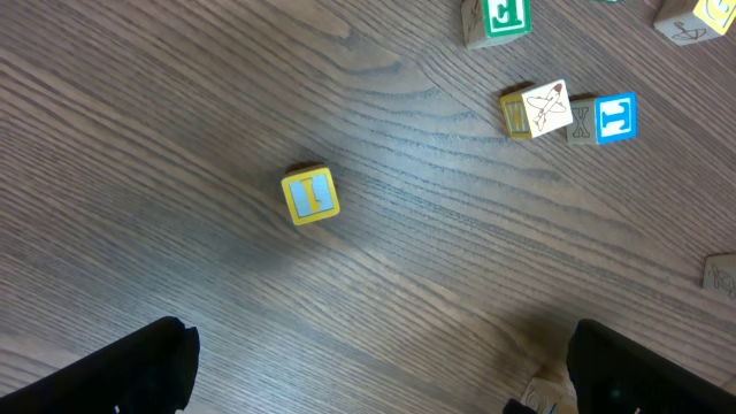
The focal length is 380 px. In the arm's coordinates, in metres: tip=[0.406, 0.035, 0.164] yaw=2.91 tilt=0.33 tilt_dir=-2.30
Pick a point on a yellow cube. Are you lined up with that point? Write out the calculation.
Yellow cube: at (307, 184)
Spot straight below the gripper: (329, 216)
Gap right in the picture ≈ -0.015 m
Gap up in the picture ≈ 0.025 m
Picture right, in the arm's axes = (cos(yaw), sin(yaw)) = (cos(2.91), sin(2.91)) = (-0.973, 0.230)
Picture up, in the arm's axes = (-sin(yaw), cos(yaw)) = (-0.230, -0.973)
Move = gap right * picture right + gap up * picture up = -0.015 * (-0.973, 0.230) + 0.025 * (-0.230, -0.973) = (0.009, -0.028) m
Goal = tip + move = (0.406, 0.035) + (0.009, -0.028) = (0.415, 0.007) m
Length of the move = sqrt(0.009^2 + (-0.028)^2) = 0.029 m
Lined up (within 0.02 m)? 0.029 >= 0.02, so no
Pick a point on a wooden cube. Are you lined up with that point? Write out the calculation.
Wooden cube: at (535, 107)
Spot straight below the gripper: (329, 216)
Gap right in the picture ≈ 0.128 m
Gap up in the picture ≈ 0.074 m
Picture right, in the arm's axes = (cos(yaw), sin(yaw)) = (cos(2.91), sin(2.91)) = (-0.973, 0.230)
Picture up, in the arm's axes = (-sin(yaw), cos(yaw)) = (-0.230, -0.973)
Move = gap right * picture right + gap up * picture up = 0.128 * (-0.973, 0.230) + 0.074 * (-0.230, -0.973) = (-0.142, -0.043) m
Goal = tip + move = (0.406, 0.035) + (-0.142, -0.043) = (0.264, -0.008) m
Length of the move = sqrt((-0.142)^2 + (-0.043)^2) = 0.148 m
Lined up (within 0.02 m)? 0.148 >= 0.02, so no
